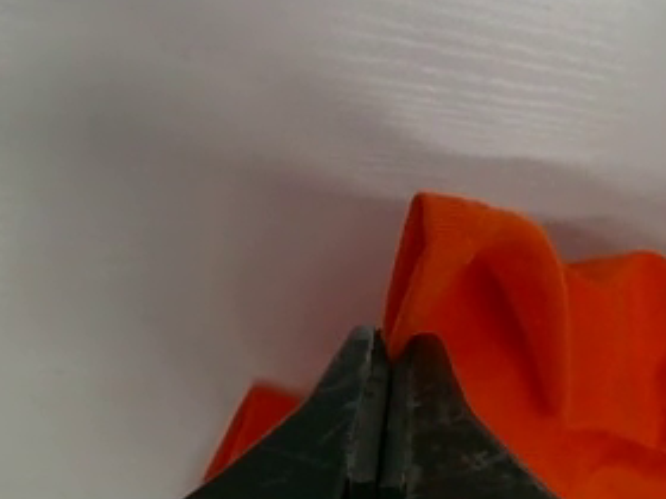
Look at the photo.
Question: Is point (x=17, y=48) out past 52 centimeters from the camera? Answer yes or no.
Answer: no

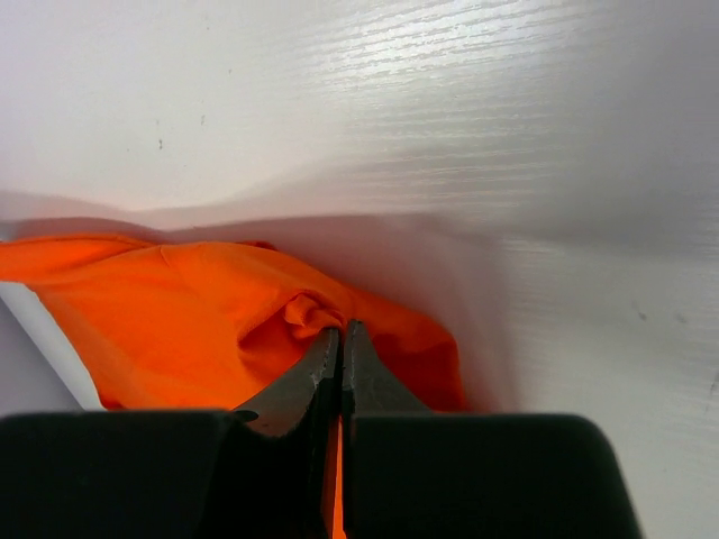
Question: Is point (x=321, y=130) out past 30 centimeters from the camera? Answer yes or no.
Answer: no

